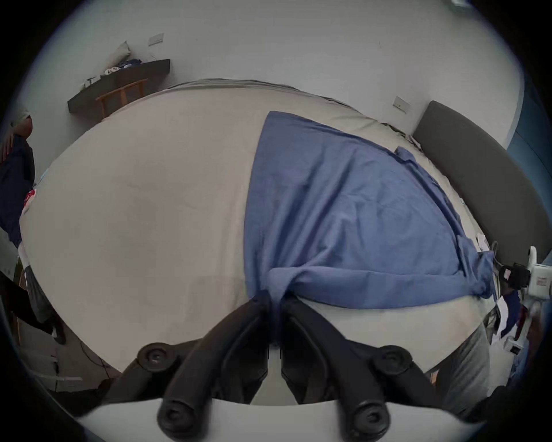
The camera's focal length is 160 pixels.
Input: Depth-wise, the point at (370,117) or the point at (261,108): which comes first?
Output: the point at (261,108)
Input: Guess how far the point at (371,113) is from the lens.
Output: 1035 millimeters
Input: Distance, the point at (389,130) to the point at (199,123)?
Output: 1260 millimeters
Input: What's the difference between how far the point at (389,130) is and how far the point at (212,118) is from the camera?
Output: 569 millimeters
Input: What's the distance to the point at (291,101) from the camera position?
Output: 599 millimeters
Input: quick q: the point at (199,123) under 200 millimeters from the cam?
Output: no
